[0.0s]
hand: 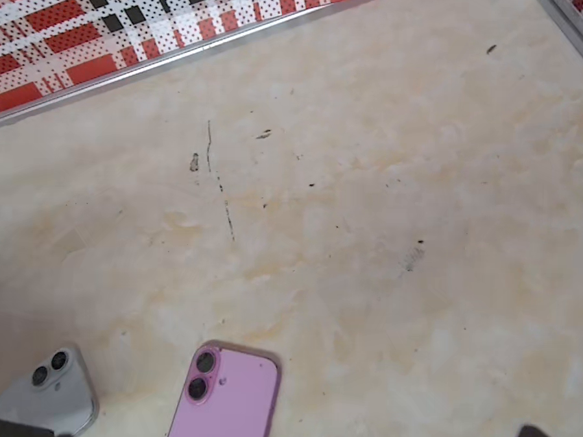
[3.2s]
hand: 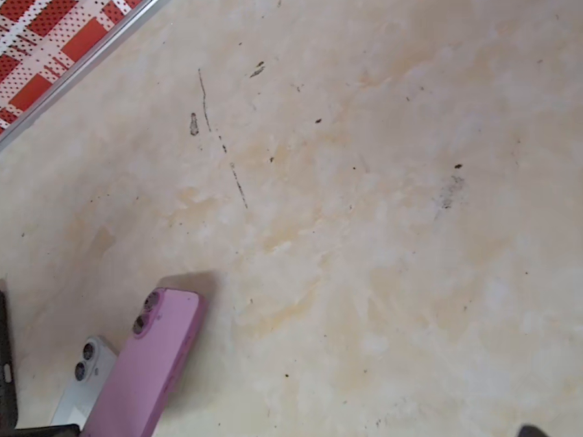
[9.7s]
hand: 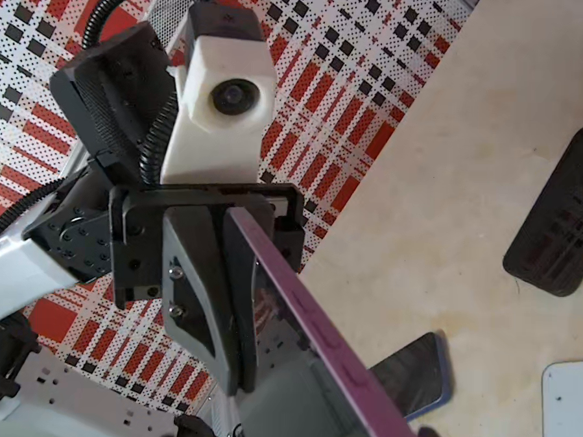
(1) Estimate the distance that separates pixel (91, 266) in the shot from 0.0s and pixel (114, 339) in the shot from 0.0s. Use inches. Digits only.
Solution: 3.1
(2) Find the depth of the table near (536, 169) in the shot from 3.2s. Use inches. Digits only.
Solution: 9.7
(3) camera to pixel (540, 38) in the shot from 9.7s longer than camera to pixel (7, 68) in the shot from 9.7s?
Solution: nope
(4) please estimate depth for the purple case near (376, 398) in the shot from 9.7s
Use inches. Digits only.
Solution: 3.3
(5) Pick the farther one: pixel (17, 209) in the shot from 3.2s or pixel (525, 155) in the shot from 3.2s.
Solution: pixel (17, 209) in the shot from 3.2s
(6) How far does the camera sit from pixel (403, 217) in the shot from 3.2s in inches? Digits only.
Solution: 11.0
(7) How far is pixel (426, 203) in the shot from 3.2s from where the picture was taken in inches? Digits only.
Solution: 10.8
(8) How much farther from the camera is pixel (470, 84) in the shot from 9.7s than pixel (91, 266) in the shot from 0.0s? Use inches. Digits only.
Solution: 8.6
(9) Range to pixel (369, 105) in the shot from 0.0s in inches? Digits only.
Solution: 16.7
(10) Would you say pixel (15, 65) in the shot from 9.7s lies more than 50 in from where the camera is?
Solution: nope
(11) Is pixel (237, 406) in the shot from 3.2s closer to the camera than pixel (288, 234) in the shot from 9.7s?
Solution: nope
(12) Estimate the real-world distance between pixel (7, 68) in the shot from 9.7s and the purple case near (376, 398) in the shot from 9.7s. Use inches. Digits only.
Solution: 30.7
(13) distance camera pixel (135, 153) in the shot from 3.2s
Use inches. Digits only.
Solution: 16.8
